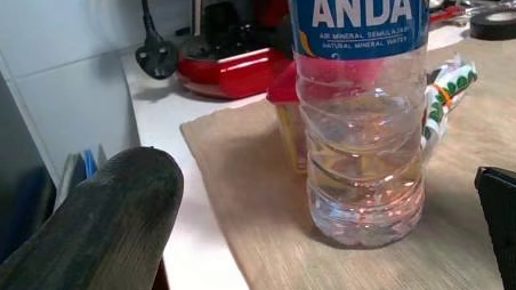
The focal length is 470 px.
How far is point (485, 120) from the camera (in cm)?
33.3
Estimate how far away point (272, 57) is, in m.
0.484
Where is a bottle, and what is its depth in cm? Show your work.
Location: (363, 53)
Edge pixels: (295, 53), (426, 53)
Size in pixels = 426 − 295 = 131 px
Physical size ≈ 5.6 cm
Distance from the camera = focal length × physical size ÷ size in pixels = 470 × 5.6 ÷ 131 = 20.1 cm
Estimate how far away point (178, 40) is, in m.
0.587
